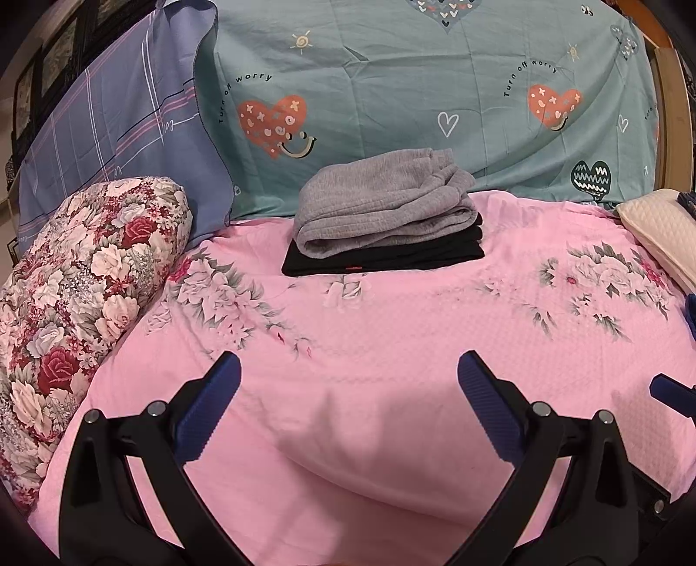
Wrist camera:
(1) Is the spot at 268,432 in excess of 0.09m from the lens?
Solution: Yep.
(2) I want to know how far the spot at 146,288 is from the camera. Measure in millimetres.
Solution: I'd say 363mm.
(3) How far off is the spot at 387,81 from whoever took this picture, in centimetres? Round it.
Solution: Roughly 39cm from the viewpoint.
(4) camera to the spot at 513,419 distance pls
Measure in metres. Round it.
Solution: Depth: 0.06m.
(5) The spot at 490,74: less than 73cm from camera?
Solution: Yep.
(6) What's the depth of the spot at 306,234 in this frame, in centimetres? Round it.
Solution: Roughly 31cm.
